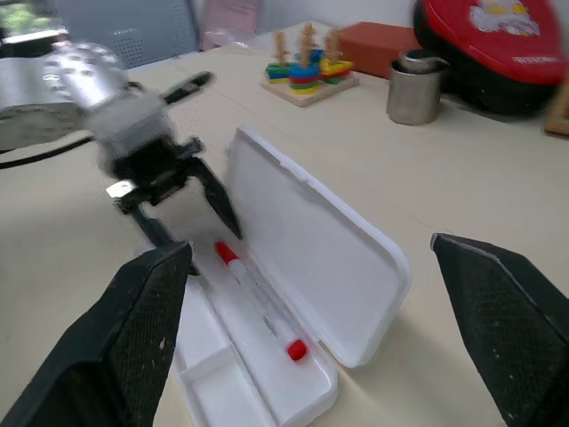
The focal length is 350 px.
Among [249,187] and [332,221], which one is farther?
[249,187]

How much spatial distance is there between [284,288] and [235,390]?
8.1cm

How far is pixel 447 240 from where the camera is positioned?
0.305 ft

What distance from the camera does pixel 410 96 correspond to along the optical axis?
1.491 feet

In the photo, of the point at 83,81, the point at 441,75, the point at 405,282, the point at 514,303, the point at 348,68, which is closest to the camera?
the point at 514,303

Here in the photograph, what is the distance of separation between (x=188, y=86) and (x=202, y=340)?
196 mm

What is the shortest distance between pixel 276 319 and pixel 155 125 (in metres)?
0.17

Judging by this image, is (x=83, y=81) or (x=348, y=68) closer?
(x=83, y=81)

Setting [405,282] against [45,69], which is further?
[45,69]

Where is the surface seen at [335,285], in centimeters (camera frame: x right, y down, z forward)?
(3.6, 4.5, 22.4)

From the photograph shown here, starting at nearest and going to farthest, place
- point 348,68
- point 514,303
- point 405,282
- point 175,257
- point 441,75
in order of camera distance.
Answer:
point 514,303, point 175,257, point 405,282, point 441,75, point 348,68

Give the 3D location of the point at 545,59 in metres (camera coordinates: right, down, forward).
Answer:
(0.336, -0.198, 0.434)

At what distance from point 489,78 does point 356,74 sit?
0.25 metres

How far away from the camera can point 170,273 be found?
84 mm

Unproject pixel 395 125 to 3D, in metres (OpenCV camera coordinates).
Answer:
(0.163, -0.125, 0.489)

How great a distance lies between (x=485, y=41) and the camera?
17.49 inches

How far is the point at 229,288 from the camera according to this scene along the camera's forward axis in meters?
0.28

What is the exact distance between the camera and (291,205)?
250 millimetres

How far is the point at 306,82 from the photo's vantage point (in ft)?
1.80

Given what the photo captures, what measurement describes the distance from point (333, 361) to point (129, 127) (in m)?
0.21

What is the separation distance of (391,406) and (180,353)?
14.6 cm

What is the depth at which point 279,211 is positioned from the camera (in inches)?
10.36

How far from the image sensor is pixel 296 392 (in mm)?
221
